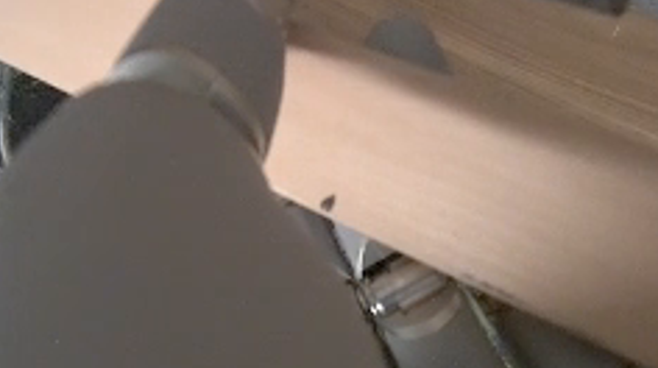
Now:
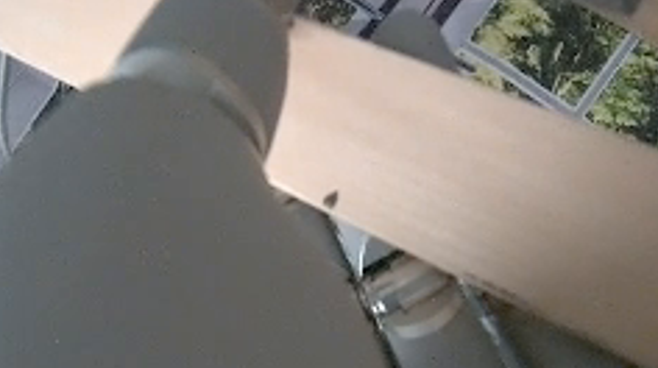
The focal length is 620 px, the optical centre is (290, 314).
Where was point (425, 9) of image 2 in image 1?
hidden
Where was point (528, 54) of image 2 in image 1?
hidden
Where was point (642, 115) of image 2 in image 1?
hidden
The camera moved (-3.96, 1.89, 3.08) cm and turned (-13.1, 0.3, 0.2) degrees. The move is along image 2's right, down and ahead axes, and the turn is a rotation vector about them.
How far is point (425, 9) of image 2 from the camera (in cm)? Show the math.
Same point in image 1: hidden, so can't triangulate
Depth by eye: about 57.5 cm
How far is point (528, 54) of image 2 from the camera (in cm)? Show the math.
Same point in image 1: hidden, so can't triangulate
Depth by eye: about 54.7 cm
